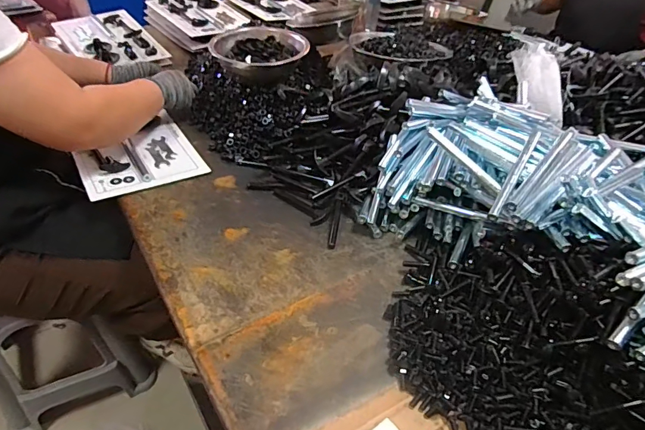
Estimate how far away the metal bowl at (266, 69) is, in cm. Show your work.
Endpoints: (207, 49), (310, 49)
Actual size ≈ 22.9 cm
Size in pixels = 310 − 207 = 103 px
Focal length ≈ 420 px
Distance from the camera = focal length × actual size / size in pixels = 420 × 22.9 / 103 = 93.4 cm
